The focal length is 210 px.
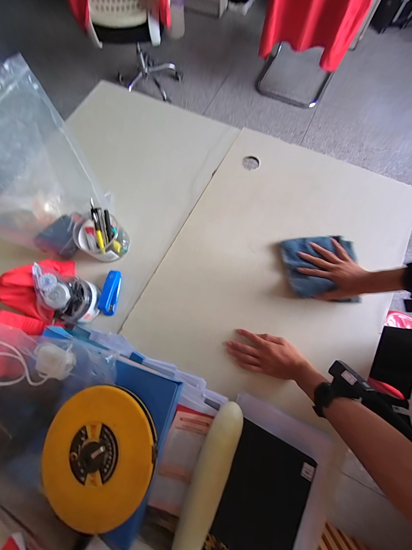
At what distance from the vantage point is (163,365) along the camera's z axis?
46.5cm

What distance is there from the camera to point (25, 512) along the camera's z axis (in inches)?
13.54

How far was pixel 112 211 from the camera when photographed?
671mm

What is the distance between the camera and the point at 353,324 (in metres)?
0.55

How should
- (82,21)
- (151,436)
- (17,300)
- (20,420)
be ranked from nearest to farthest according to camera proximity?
(151,436)
(20,420)
(17,300)
(82,21)

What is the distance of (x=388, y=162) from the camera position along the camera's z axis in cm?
173.8

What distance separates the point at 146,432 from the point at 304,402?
366 mm

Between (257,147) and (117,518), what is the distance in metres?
0.93

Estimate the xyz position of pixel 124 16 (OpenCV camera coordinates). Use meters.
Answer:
(-0.561, -1.776, 1.454)

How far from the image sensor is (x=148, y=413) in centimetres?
35.2

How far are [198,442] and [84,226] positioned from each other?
61.2cm

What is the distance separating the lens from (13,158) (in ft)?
1.31

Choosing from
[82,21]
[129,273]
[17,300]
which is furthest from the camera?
[82,21]

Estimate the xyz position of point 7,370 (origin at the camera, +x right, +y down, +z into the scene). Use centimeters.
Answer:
(-42.4, 20.3, 45.0)

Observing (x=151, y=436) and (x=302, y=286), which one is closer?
(x=151, y=436)

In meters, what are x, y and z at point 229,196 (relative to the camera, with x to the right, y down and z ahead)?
(0.073, -0.242, 0.650)

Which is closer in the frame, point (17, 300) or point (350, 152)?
point (17, 300)

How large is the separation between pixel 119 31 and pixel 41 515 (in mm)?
2469

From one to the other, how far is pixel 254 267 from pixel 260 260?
26 millimetres

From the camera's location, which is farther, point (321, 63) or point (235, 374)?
point (321, 63)

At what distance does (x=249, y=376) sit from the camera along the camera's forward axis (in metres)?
0.52

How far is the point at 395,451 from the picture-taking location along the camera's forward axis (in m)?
0.29

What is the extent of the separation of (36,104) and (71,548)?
0.75m
